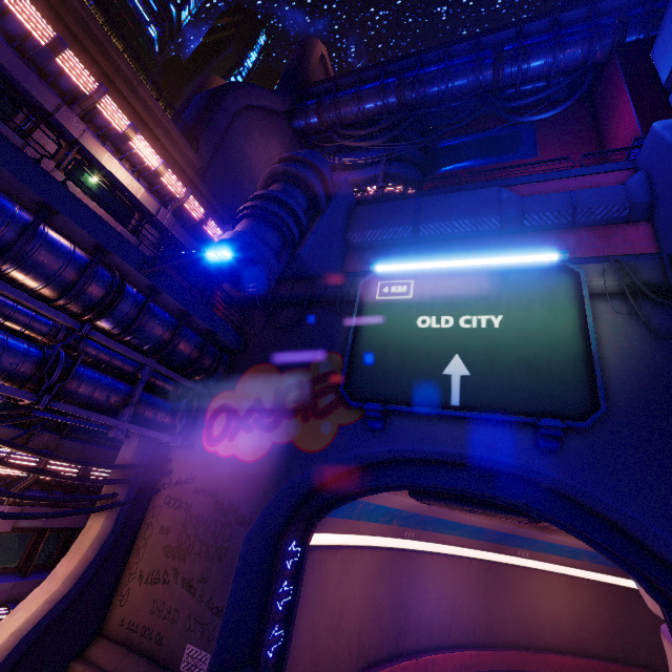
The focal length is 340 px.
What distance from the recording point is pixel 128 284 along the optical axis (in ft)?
36.1

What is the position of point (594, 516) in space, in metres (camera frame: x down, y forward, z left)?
(5.67, 10.57, -8.14)

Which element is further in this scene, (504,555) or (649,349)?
(504,555)

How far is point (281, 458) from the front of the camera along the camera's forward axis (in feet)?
40.0

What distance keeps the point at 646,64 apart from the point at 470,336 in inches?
1087

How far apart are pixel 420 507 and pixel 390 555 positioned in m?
4.34

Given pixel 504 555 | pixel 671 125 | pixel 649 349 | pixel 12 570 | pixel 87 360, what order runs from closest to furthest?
pixel 649 349 < pixel 87 360 < pixel 12 570 < pixel 671 125 < pixel 504 555

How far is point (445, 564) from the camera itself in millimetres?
28594

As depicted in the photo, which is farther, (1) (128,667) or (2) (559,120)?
(2) (559,120)

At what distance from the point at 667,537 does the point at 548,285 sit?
7322mm

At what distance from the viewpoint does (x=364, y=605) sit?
21156 mm

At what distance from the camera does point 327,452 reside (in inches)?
462

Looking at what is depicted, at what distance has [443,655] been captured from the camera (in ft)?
83.2

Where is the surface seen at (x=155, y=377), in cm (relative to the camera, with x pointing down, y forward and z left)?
(163, 1319, 707)

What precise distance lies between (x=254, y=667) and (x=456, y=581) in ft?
78.1

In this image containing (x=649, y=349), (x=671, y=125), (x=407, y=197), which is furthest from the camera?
(x=407, y=197)

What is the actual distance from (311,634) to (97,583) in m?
10.8

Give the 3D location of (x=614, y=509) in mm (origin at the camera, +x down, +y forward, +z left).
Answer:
(4647, 8984, -7454)

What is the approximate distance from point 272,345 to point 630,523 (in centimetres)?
1305

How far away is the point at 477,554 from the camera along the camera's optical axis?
31609mm

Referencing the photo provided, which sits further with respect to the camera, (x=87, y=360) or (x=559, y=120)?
(x=559, y=120)

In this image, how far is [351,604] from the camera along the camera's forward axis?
20.0 m

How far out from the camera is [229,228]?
22719mm
